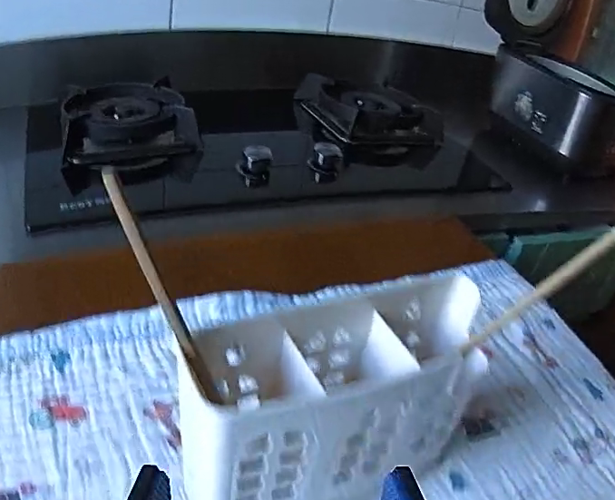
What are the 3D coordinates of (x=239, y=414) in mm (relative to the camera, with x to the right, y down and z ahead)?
(-31, 74, 244)

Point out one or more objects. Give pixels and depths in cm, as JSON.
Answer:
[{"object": "white three-compartment utensil holder", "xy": [326, 407], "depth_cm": 26.4}, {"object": "gas hob", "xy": [253, 153], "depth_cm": 77.7}, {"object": "rice cooker", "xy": [552, 90], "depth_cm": 96.0}, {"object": "wooden table", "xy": [17, 289], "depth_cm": 49.9}]

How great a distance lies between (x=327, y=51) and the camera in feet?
3.721

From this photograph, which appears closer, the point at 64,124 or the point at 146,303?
the point at 146,303

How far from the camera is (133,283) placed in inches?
20.99

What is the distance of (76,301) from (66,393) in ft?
0.381

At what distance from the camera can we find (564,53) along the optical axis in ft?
3.923

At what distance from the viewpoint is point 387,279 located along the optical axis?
0.603m

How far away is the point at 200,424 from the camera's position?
0.255 metres

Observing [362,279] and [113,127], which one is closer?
[362,279]

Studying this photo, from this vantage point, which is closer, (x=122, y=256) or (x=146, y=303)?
(x=146, y=303)

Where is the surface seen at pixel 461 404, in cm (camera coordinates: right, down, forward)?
(10.4, 10.1, 35.6)

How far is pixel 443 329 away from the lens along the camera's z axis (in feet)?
1.239

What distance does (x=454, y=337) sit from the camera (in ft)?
1.223

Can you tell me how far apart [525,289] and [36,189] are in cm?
62.5

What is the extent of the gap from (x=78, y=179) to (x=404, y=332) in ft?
1.725

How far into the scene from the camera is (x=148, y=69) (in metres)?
1.001

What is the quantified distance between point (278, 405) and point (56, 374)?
255 millimetres
